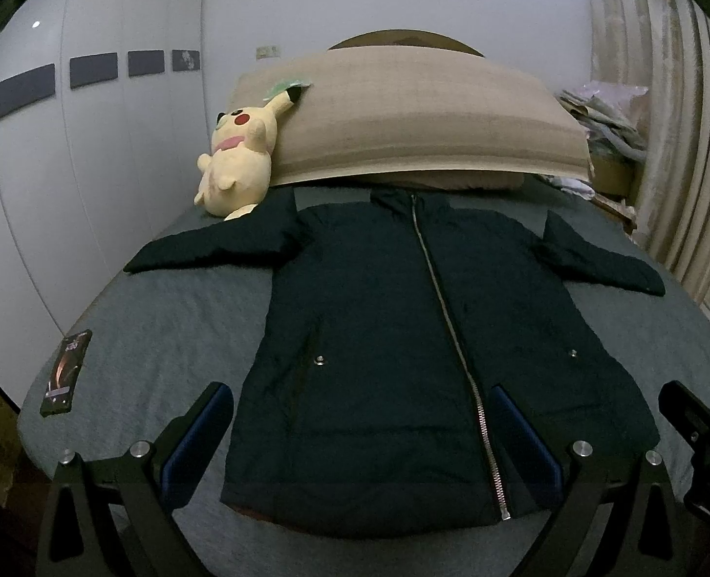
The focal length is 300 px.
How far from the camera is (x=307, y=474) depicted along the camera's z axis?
0.703 feet

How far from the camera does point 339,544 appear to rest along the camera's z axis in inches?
6.58

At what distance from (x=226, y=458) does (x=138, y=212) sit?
1273 mm

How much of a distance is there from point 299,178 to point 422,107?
36.8 centimetres

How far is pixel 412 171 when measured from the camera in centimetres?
73.0

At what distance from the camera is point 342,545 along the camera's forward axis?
166 millimetres

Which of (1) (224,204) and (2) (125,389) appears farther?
(1) (224,204)

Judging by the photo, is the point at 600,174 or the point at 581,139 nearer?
the point at 581,139

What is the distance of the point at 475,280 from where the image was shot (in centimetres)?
42.5

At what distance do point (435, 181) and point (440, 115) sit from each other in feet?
0.60

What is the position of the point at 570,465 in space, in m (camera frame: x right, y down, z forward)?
(0.057, 0.047, 0.055)

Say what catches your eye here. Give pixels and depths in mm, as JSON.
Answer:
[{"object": "dark navy padded zip-front jacket", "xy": [408, 354], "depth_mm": 322}, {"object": "grey bed cover", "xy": [163, 335], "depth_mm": 329}]

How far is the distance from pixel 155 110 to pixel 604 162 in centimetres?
217.2

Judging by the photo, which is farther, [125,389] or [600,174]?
[600,174]

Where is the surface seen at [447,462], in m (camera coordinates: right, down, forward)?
(0.079, 0.149, 0.220)

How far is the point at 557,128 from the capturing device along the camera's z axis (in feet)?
2.00

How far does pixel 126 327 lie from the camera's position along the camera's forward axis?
334mm

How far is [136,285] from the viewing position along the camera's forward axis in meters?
0.41
